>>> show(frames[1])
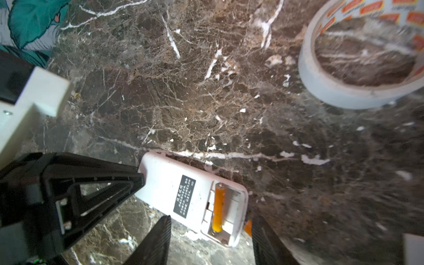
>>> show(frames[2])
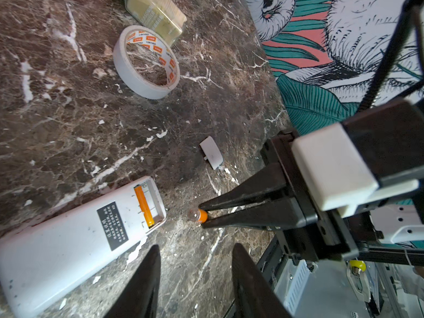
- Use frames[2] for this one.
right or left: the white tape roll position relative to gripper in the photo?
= left
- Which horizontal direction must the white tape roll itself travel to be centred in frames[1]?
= left
